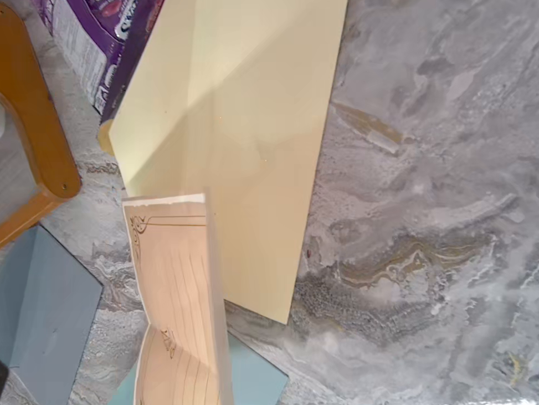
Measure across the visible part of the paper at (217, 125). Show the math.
Physical size ≈ 14.5 cm
Edges: (120, 107), (320, 144)
Size in the image = sqrt((320 - 120)^2 + (144 - 107)^2) = 203 px
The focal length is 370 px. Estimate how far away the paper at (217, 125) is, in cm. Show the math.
Depth = focal length * physical size / size in the image = 370 * 14.5 / 203 = 26.4 cm
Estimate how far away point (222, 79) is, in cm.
27.2
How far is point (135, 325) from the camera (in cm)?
37.1
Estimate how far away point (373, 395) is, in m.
0.26
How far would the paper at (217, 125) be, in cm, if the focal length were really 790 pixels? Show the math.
Depth = focal length * physical size / size in the image = 790 * 14.5 / 203 = 56.4 cm
